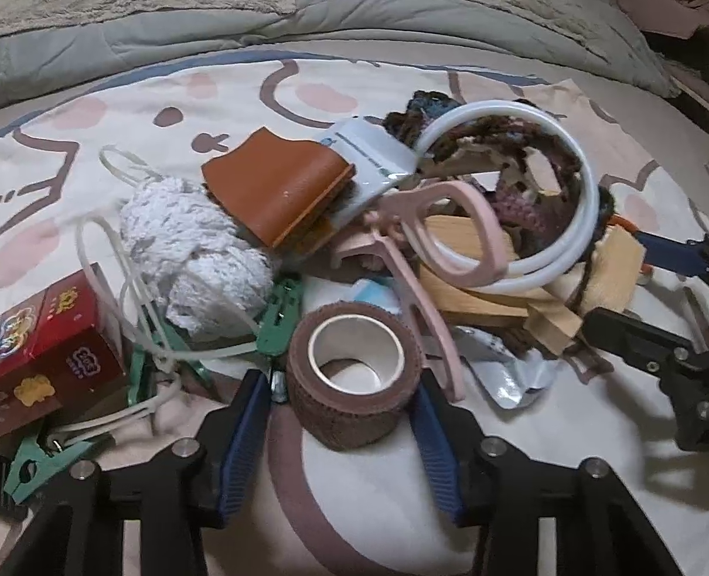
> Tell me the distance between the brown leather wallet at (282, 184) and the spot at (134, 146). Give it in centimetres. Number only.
16.1
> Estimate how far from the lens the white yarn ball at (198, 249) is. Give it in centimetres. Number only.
11.4
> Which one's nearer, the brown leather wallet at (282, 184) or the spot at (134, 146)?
brown leather wallet at (282, 184)
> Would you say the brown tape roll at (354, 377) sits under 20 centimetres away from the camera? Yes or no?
Yes
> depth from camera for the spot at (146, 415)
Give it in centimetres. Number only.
10.0
